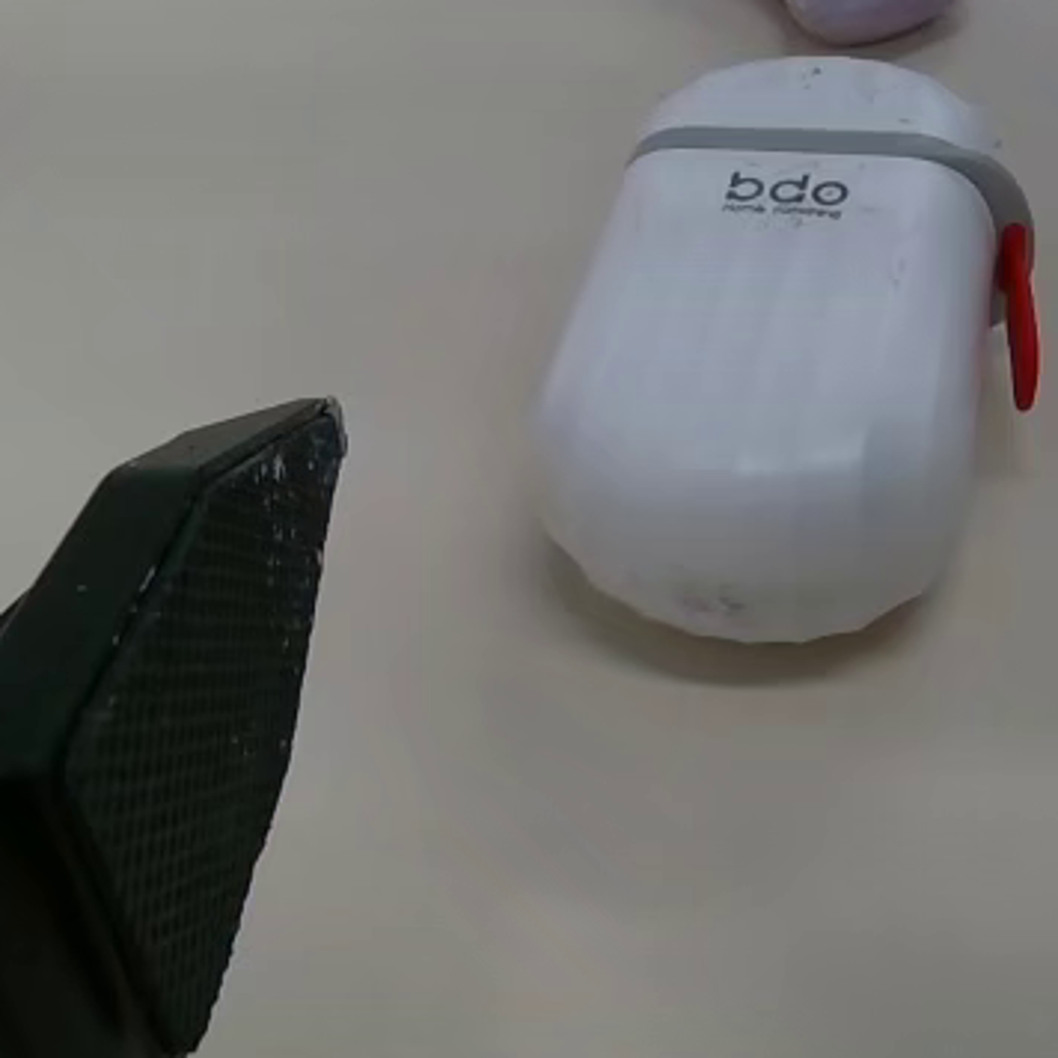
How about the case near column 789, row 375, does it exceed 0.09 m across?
Nope
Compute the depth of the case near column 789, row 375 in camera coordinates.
15.1 cm
